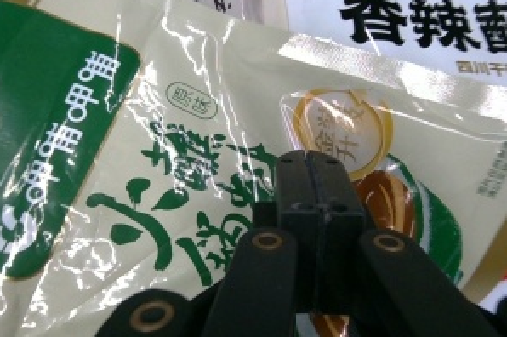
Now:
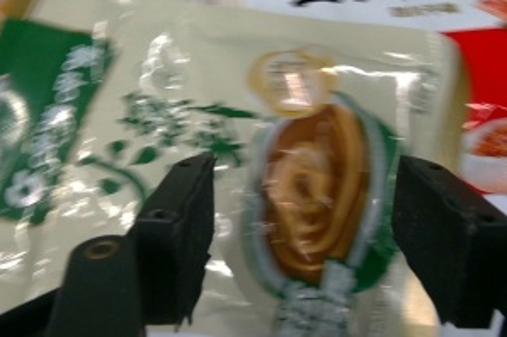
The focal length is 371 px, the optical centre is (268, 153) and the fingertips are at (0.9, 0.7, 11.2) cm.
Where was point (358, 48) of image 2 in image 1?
[423, 103]
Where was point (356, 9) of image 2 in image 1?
[419, 56]
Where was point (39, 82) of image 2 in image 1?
[44, 91]
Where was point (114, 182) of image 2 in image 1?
[131, 230]
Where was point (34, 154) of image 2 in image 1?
[34, 184]
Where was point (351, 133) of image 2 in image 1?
[404, 208]
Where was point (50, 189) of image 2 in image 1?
[49, 232]
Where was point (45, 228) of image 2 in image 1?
[36, 281]
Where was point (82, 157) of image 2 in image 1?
[93, 194]
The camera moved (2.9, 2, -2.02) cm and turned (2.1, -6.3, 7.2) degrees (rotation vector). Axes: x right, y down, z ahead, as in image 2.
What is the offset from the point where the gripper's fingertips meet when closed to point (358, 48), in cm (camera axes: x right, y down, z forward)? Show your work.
Same point in image 1: (423, 103)
Lens distortion: small
Corrected for the turn = (423, 103) rotated by (-2.1, 6.3, -7.2) degrees = (465, 92)
Disparity in x = 465 − 358 = 107 px
Pixels from centre = 465 − 268 = 197 px
Depth = (focal length × move right − pixels from centre × move ahead) / disparity = (371 × 2.9 − 197 × (-2.02)) / 107 = (1075.9 − (-397.94)) / 107 = 1473.84 / 107 = 13.8 cm
Right of the camera = (x − centre x) × depth / focal length = (358 − 268) × 13.8 / 371 = 3.3 cm
Down from the camera = (y − centre y) × depth / focal length = (48 − 153) × 13.8 / 371 = -3.9 cm
Offset = (right, down, depth) − fingertips = (3.3, -3.9, 13.8) − (0.9, 0.7, 11.2) = (2.4, -4.6, 2.6) cm
Between the fingers? no
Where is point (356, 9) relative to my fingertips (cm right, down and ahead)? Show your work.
Same point in image 1: (419, 56)
Lens distortion: small
Corrected for the turn = (419, 56) rotated by (-2.1, 6.3, -7.2) degrees = (454, 44)
Disparity in x = 454 − 356 = 98 px
Pixels from centre = 454 − 268 = 186 px
Depth = (focal length × move right − pixels from centre × move ahead) / disparity = (371 × 2.9 − 186 × (-2.02)) / 98 = (1075.9 − (-375.72)) / 98 = 1451.62 / 98 = 14.8 cm
Right of the camera = (x − centre x) × depth / focal length = (356 − 268) × 14.8 / 371 = 3.5 cm
Down from the camera = (y − centre y) × depth / focal length = (9 − 153) × 14.8 / 371 = -5.7 cm
Offset = (right, down, depth) − fingertips = (3.5, -5.7, 14.8) − (0.9, 0.7, 11.2) = (2.6, -6.4, 3.6) cm
Between the fingers? no
